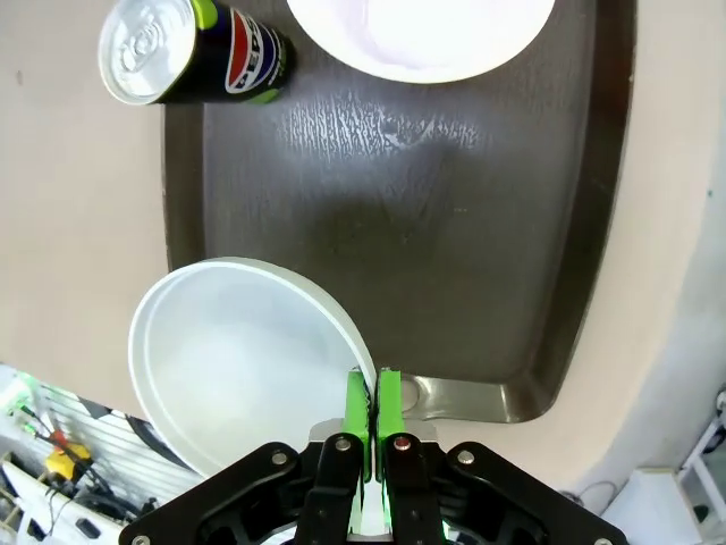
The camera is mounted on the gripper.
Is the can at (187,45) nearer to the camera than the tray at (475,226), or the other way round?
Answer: the can
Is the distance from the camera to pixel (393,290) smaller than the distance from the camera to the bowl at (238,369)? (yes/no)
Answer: no
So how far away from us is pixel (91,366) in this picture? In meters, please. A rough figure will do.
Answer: ~0.36 m
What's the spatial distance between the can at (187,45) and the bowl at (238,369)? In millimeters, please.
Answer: ~144 mm
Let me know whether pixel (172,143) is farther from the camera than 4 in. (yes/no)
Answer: yes
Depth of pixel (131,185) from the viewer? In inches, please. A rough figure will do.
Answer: ~11 in
